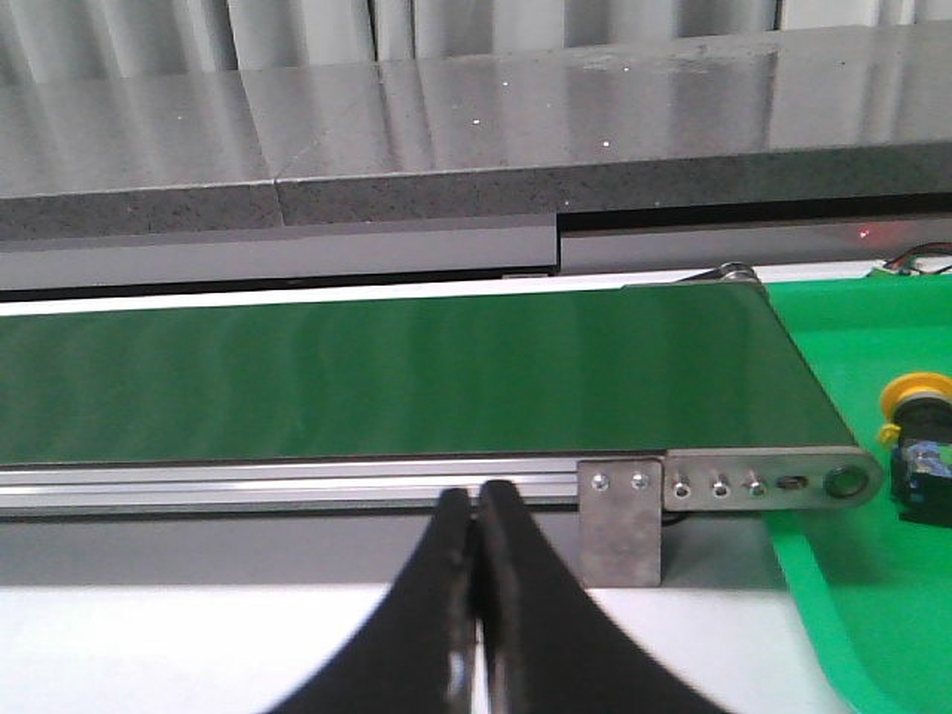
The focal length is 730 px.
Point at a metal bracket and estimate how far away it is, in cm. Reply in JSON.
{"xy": [619, 491], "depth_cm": 28.5}
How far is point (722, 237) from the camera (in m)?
0.55
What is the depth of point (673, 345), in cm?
34.8
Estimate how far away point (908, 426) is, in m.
0.34
